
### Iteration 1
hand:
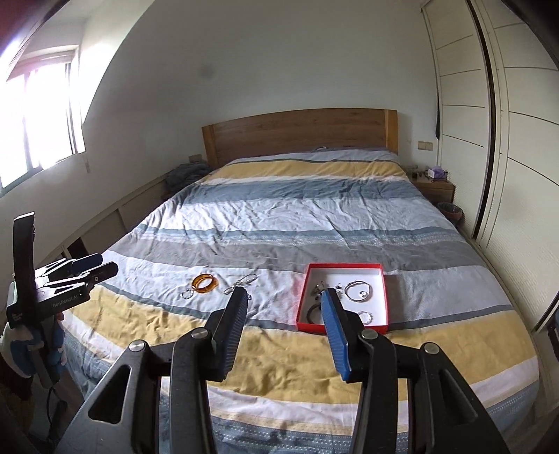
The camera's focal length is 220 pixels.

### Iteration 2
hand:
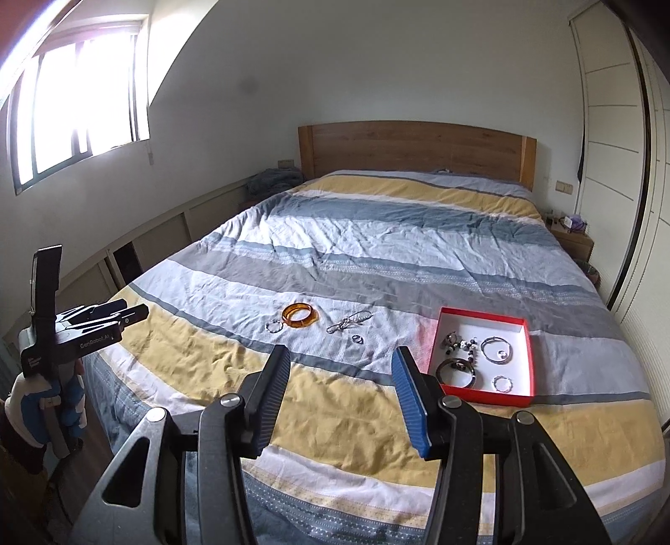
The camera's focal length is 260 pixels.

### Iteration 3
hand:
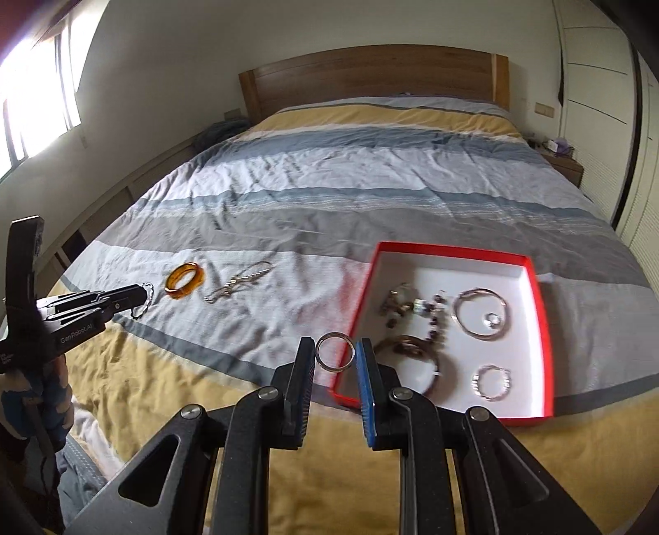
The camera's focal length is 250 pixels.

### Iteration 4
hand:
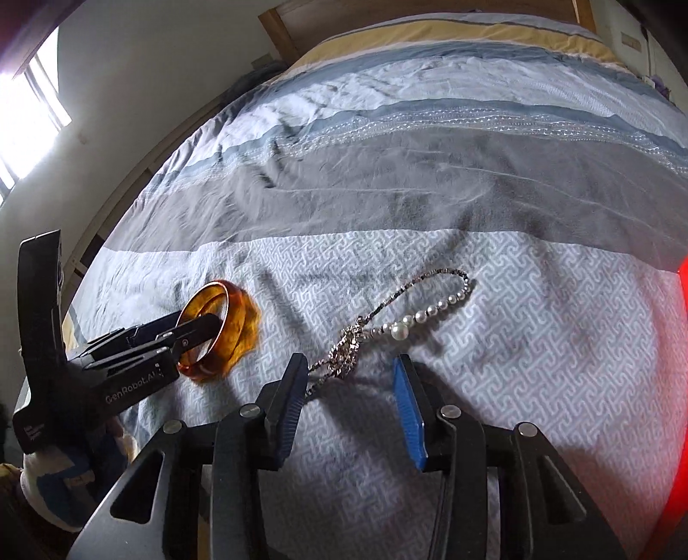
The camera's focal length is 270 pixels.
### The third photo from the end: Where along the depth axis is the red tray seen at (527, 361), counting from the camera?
390 mm

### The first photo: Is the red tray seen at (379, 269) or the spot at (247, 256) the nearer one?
the red tray seen at (379, 269)


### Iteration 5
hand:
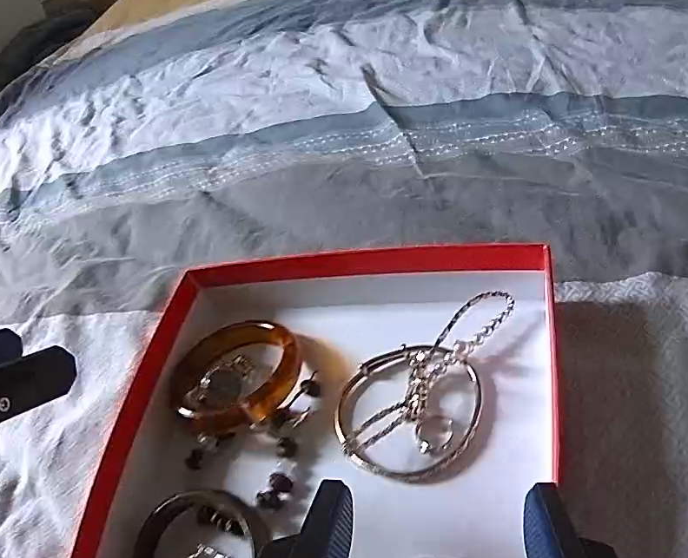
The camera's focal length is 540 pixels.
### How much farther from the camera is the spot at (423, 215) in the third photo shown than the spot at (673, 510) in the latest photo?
254 mm

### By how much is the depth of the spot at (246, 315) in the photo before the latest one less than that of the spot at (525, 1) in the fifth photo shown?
542 mm

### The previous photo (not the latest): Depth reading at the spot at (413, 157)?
187 mm

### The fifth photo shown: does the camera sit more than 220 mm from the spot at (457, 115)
yes

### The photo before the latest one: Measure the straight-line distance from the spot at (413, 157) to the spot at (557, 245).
129 mm

